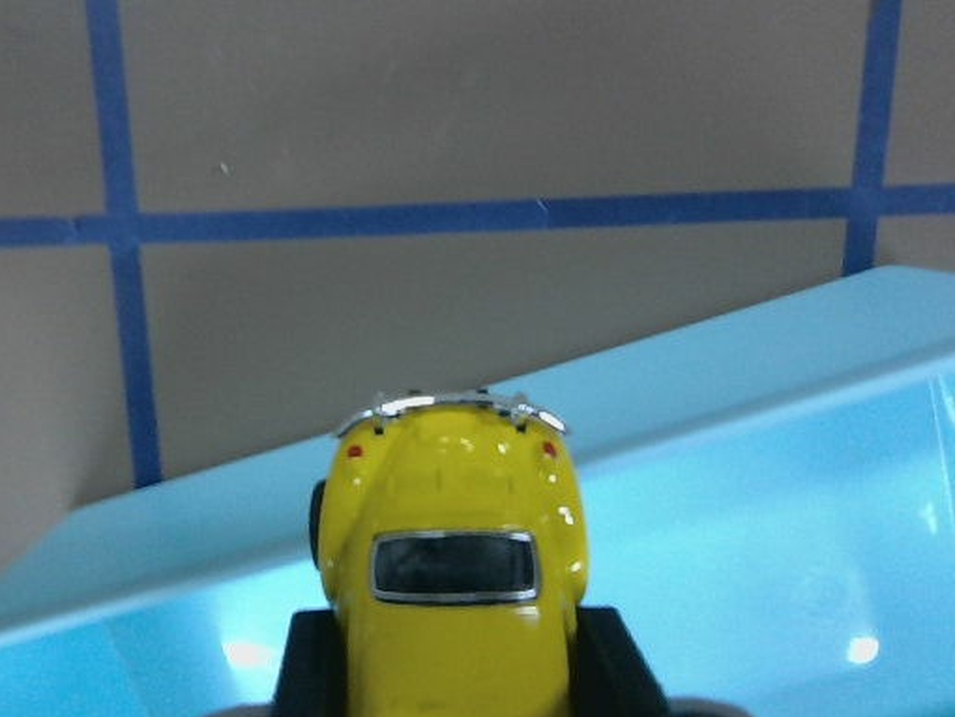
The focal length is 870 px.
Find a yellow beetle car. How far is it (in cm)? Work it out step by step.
Location: (446, 512)
Endpoints: (326, 592), (583, 592)
Span in pixels = 583 - 326 = 257 px
Real span: about 4.5 cm
Depth = focal length * real span / span in pixels = 870 * 4.5 / 257 = 15.2 cm
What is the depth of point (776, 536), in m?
0.30
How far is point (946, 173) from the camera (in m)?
0.28
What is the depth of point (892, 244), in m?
0.28
